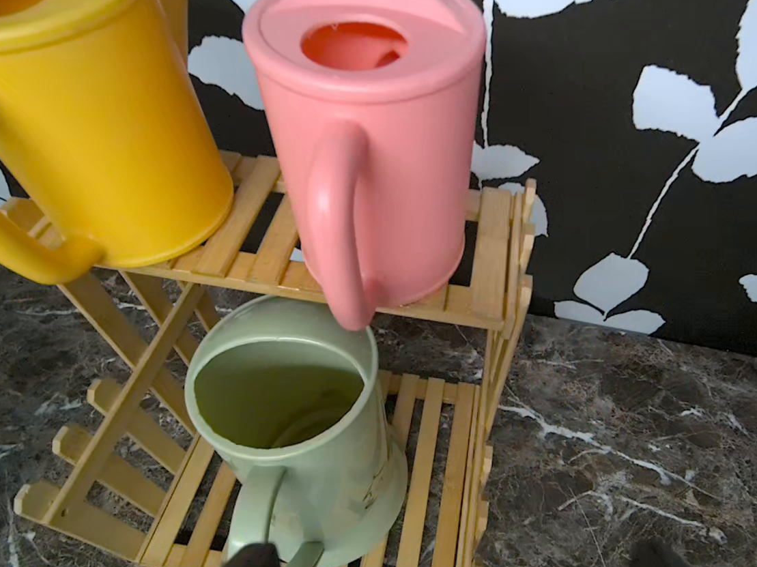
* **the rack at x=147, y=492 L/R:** Left.
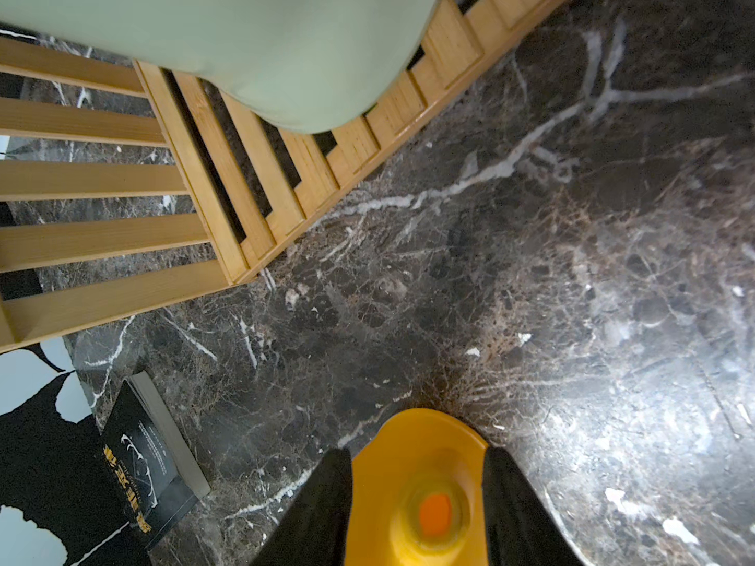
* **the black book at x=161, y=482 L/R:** Left.
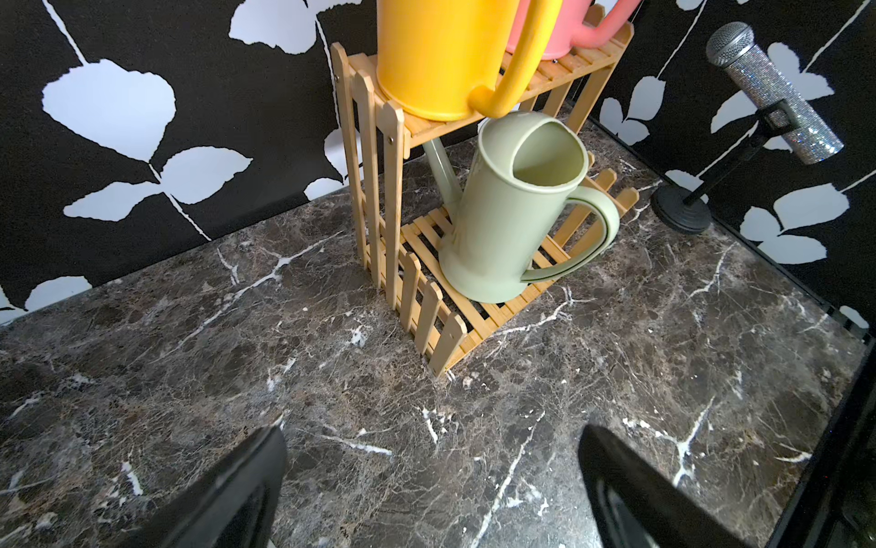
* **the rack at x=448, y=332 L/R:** Right.
